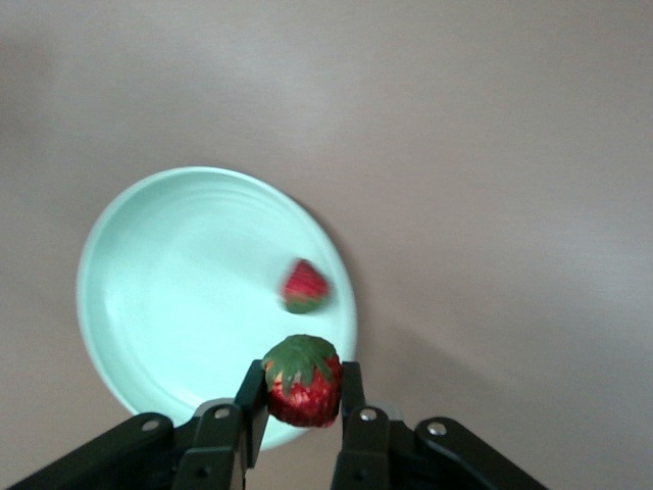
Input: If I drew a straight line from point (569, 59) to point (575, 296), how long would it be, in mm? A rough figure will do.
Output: 141 mm
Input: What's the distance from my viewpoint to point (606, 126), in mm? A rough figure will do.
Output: 228 mm
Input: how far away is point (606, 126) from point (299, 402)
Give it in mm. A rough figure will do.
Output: 232 mm
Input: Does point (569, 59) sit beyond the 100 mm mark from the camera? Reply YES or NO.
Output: YES
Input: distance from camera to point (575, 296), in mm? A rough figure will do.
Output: 244 mm
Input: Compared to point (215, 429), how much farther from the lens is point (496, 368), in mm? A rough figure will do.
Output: 149 mm
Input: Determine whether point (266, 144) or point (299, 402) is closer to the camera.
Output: point (299, 402)
